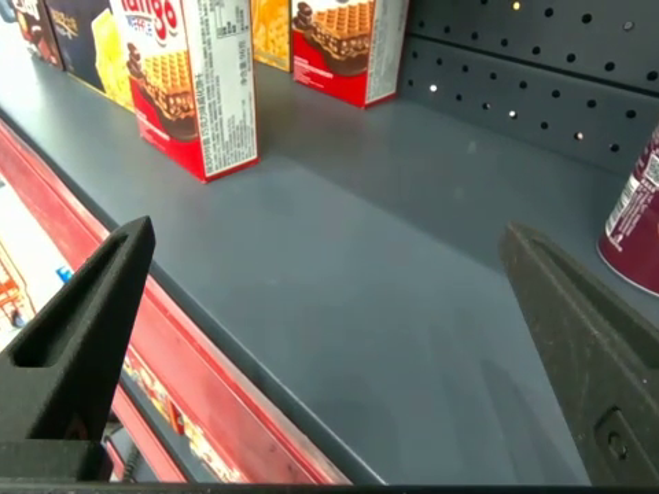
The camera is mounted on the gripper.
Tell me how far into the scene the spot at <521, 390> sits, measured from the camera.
Around 19.9 cm.
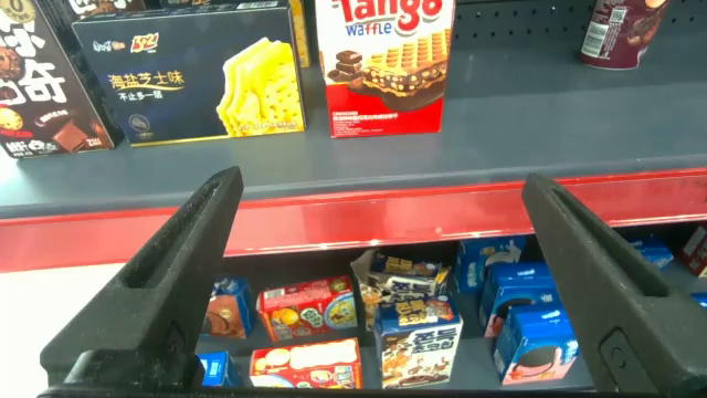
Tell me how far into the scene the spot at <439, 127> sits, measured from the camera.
Around 31.2 cm.
